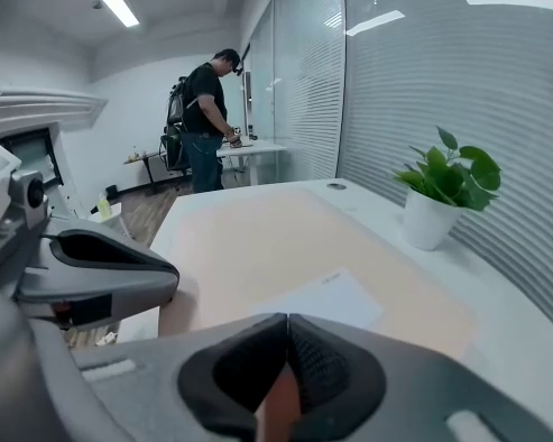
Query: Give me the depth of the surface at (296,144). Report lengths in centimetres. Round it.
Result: 128 cm.
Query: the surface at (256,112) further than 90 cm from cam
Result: Yes.
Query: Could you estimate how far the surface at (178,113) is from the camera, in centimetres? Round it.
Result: 119 cm.
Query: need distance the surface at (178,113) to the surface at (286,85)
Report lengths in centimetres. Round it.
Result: 92 cm.
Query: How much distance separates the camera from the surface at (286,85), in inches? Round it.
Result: 48 in.
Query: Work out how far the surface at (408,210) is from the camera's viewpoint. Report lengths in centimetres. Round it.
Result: 25 cm.
